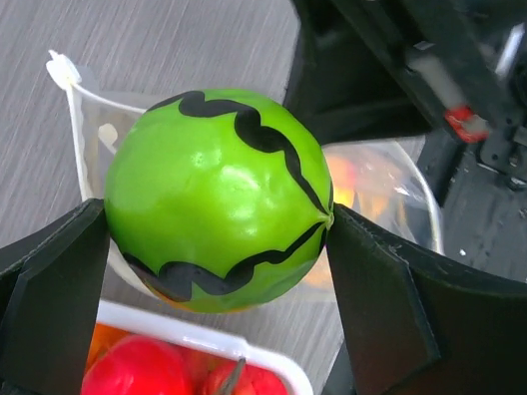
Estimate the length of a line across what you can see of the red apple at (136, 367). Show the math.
Physical span ~ 6.5 cm
Opposite edges: (92, 367), (185, 367)
Span in the image = 185 - 92 = 93 px
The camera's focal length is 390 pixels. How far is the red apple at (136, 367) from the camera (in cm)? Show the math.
Distance = focal length * physical span / span in the image = 390 * 6.5 / 93 = 27.3 cm
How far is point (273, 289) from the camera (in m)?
0.124
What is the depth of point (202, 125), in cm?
12.1
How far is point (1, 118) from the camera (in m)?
0.417
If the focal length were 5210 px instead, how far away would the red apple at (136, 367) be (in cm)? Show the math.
Distance = focal length * physical span / span in the image = 5210 * 6.5 / 93 = 364.1 cm
